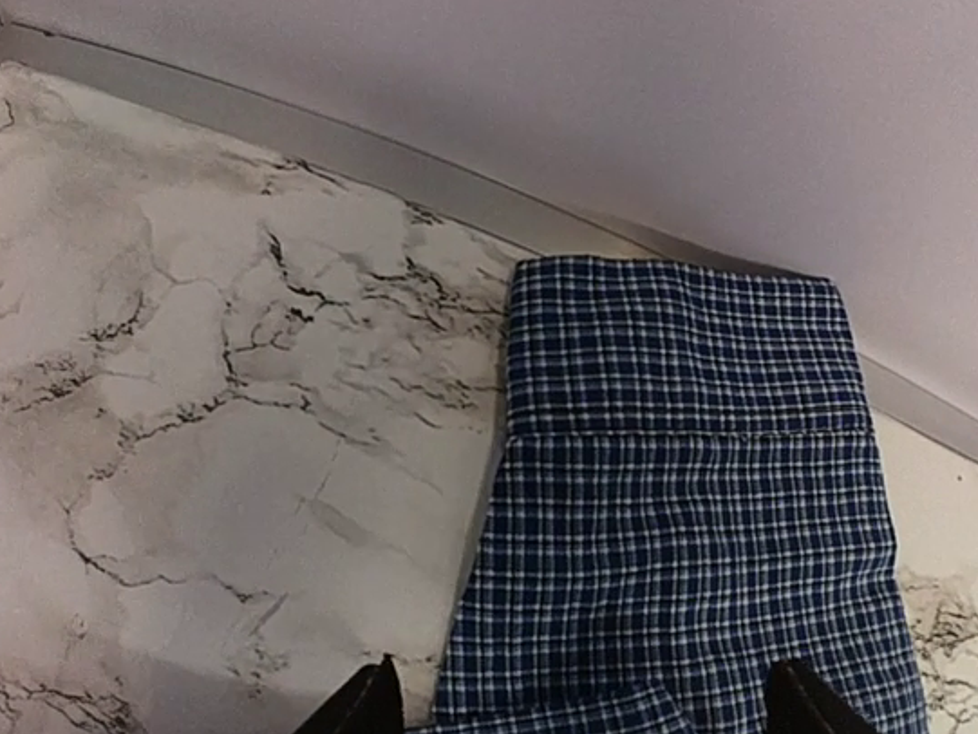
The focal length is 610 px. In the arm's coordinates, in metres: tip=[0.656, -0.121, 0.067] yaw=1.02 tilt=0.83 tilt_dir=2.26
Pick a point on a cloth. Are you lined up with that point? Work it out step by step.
Cloth: pixel (687, 534)
Where the gripper would land, going straight down: (519, 664)
Error right in the image ≈ 0.043 m
Error up in the image ≈ 0.033 m
Image right, in the arm's axes = (cos(yaw), sin(yaw)) = (cos(1.02), sin(1.02)) = (0.523, 0.852)
Image up, in the arm's axes = (-sin(yaw), cos(yaw)) = (-0.852, 0.523)
Move = error right * image right + error up * image up = 0.043 * (0.523, 0.852) + 0.033 * (-0.852, 0.523) = (-0.006, 0.054) m
Target = tip + move = (0.656, -0.121) + (-0.006, 0.054) = (0.650, -0.067) m
Distance to move = sqrt((-0.006)^2 + 0.054^2) = 0.054 m
Lined up (within 0.02 m)? 0.054 >= 0.02, so no
